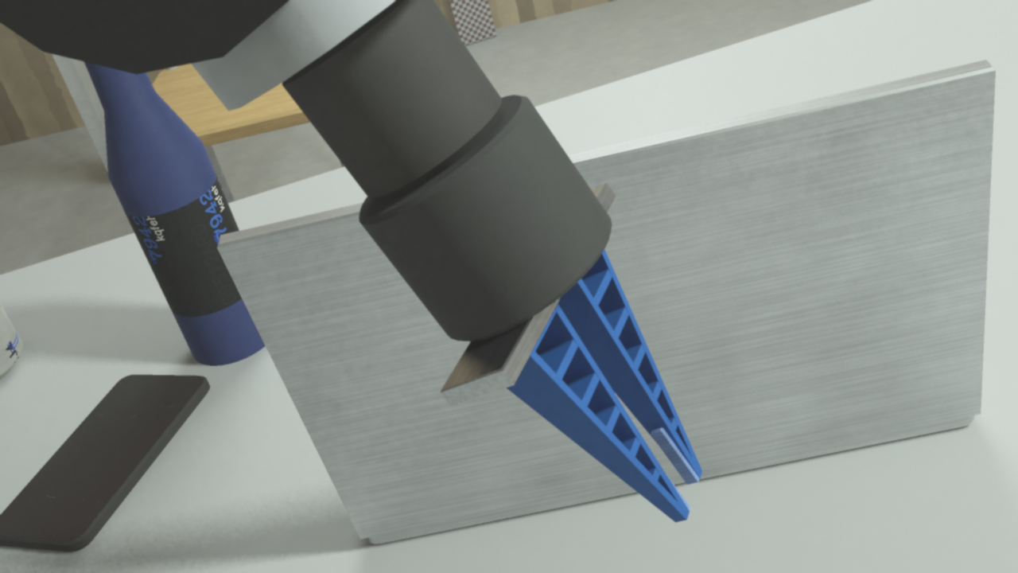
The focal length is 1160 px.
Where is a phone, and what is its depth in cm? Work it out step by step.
Pixel: (100, 462)
Edge pixels: (28, 547), (181, 374)
Size in pixels = √((181 − 28)² + (547 − 374)²) = 231 px
Actual size ≈ 14.5 cm
Distance = focal length × actual size ÷ size in pixels = 1160 × 14.5 ÷ 231 = 72.8 cm
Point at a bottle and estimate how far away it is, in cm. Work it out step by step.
Pixel: (175, 214)
Edge pixels: (131, 224), (220, 186)
Size in pixels = √((220 − 131)² + (224 − 186)²) = 97 px
Actual size ≈ 5.8 cm
Distance = focal length × actual size ÷ size in pixels = 1160 × 5.8 ÷ 97 = 69.4 cm
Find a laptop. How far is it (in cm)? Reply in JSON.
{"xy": [728, 284], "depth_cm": 48.8}
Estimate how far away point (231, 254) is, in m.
0.462
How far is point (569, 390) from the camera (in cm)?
33.6
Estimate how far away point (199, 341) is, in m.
0.749
